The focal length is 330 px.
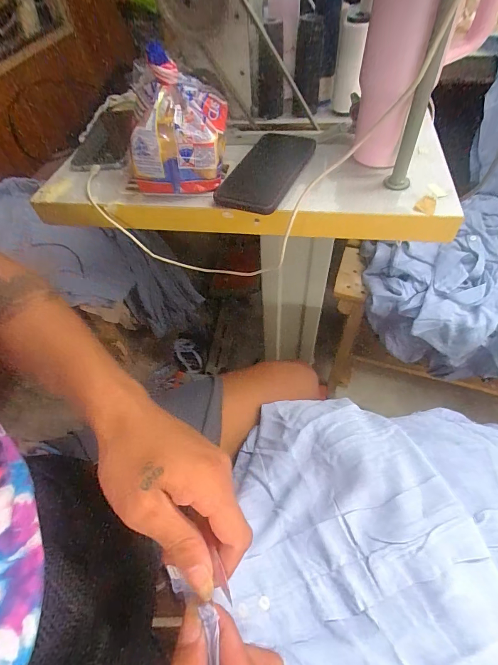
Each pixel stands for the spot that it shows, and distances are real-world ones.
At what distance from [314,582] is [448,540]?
133 millimetres

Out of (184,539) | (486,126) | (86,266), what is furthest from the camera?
(86,266)

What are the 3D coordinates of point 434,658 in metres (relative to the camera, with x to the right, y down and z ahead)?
(0.156, 0.274, 0.279)

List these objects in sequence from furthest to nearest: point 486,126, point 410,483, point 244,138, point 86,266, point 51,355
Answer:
point 86,266 → point 486,126 → point 244,138 → point 410,483 → point 51,355

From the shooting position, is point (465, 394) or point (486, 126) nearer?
point (486, 126)

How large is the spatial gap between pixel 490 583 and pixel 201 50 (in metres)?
0.68

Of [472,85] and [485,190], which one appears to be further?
[485,190]

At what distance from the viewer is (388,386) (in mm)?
1036

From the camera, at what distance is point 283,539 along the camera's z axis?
35.0cm

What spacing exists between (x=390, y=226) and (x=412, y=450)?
26.3 centimetres

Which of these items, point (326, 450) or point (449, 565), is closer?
point (449, 565)

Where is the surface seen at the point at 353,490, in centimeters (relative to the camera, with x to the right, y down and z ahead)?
(11.3, 17.1, 35.8)

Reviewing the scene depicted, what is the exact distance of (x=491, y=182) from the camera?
0.69 meters

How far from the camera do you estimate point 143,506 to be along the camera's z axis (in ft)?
0.69

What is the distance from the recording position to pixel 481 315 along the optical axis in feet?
1.93

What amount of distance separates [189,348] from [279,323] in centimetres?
37.1

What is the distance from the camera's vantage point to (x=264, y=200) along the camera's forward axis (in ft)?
1.26

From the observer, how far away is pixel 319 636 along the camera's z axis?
280 millimetres

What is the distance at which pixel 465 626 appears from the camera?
0.934 feet

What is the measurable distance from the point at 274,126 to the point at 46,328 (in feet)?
1.41

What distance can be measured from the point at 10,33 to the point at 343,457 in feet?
4.25

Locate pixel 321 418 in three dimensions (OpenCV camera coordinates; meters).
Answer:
(0.094, 0.111, 0.427)

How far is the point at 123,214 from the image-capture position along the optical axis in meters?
0.43
